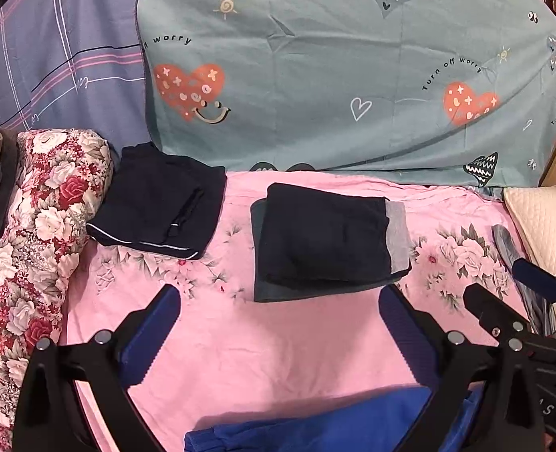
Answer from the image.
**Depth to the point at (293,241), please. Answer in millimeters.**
367

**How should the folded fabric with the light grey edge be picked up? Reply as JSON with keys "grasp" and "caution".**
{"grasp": "pinch all the layers together from opposite sides", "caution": "lift slowly and keep it level so it doesn't unfold"}

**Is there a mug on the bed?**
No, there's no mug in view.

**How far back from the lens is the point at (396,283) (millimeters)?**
379

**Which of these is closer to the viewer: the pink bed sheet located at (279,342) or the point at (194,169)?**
pink bed sheet located at (279,342)

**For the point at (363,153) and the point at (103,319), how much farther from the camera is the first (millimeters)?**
157

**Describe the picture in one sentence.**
Black gripper arms with dark blue pads reach over a pink floral sheet on which dark folded clothes and a blue cloth lie, with printed fabric hanging behind.

